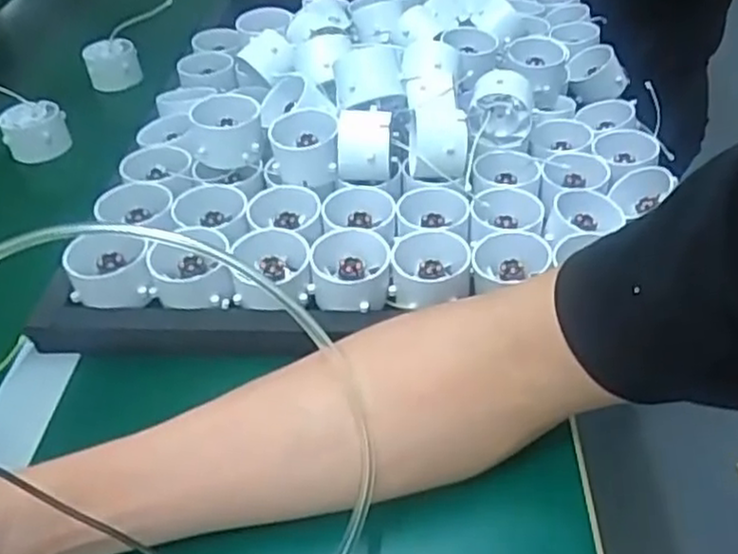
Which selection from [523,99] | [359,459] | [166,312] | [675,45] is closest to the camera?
[359,459]

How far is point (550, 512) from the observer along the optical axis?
1.226 ft

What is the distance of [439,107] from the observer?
51.5 cm

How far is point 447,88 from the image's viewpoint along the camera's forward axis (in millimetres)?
531

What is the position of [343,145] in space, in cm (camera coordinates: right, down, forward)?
(-1.7, -9.1, 50.7)

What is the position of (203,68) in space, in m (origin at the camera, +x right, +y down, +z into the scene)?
(-0.148, -0.188, 0.668)

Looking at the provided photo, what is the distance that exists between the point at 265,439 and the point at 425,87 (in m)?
0.30

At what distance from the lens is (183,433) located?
355 mm

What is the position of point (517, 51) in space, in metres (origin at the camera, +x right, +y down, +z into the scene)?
(0.124, -0.189, 0.597)

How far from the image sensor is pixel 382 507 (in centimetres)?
37.5

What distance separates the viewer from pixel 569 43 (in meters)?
0.67

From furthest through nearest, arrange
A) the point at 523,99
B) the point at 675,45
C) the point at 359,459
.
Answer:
the point at 675,45, the point at 523,99, the point at 359,459

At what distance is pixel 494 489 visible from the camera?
0.38 meters

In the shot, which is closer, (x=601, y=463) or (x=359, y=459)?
(x=359, y=459)

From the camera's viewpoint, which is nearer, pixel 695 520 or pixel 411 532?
pixel 411 532

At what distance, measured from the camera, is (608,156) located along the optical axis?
540mm

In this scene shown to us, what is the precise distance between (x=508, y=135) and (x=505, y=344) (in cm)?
23.6

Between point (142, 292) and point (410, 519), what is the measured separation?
0.724 ft

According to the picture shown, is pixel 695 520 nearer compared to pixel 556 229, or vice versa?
pixel 556 229

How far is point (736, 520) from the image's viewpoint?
0.56 meters

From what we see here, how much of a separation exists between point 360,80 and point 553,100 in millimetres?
182

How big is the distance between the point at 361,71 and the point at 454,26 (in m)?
0.17

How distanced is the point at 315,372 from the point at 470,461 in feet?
0.30
